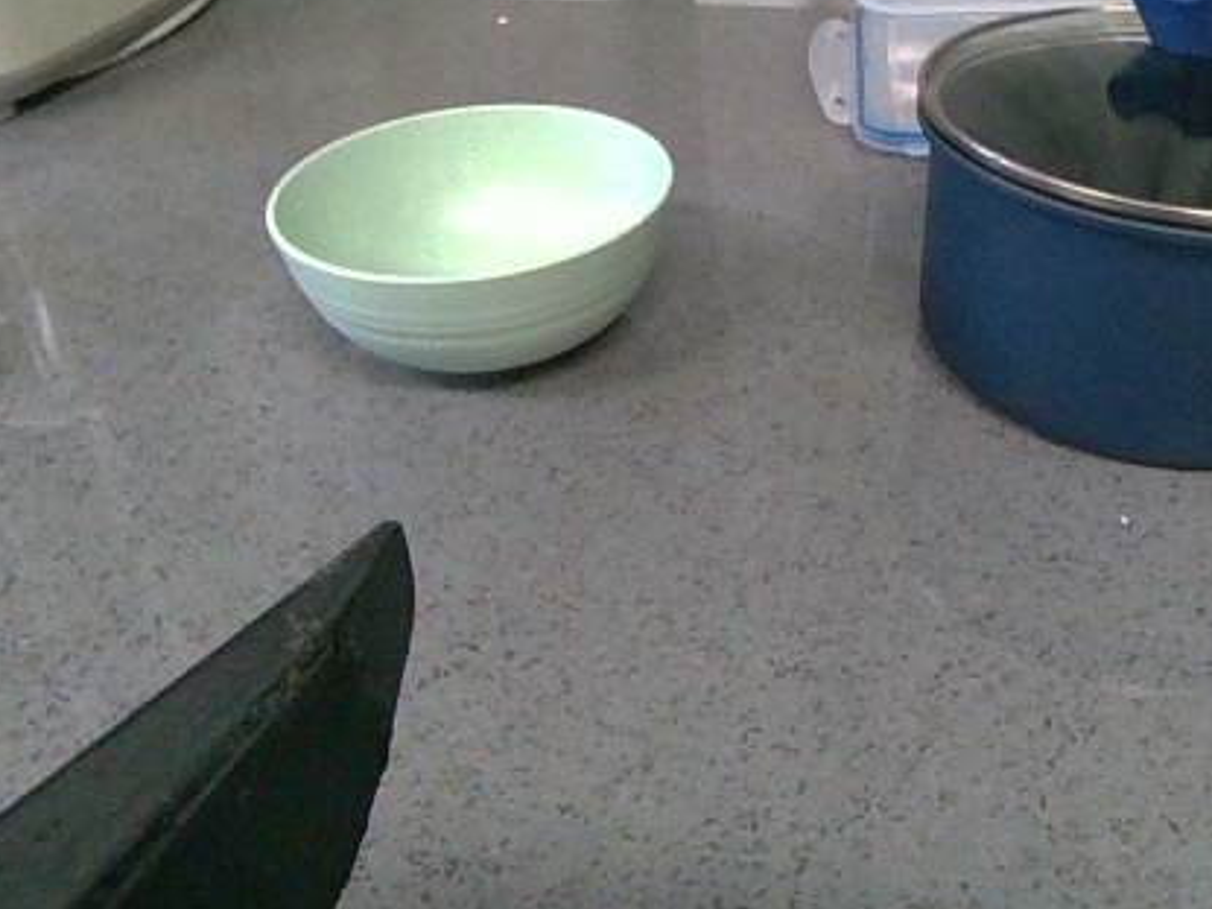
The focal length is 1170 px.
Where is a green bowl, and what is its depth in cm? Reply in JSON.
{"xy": [471, 235], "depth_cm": 44.3}
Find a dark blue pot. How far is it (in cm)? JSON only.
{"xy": [1187, 264], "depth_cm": 30.5}
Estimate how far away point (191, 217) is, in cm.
49.2
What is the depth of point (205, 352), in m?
0.403
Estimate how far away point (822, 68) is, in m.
0.624
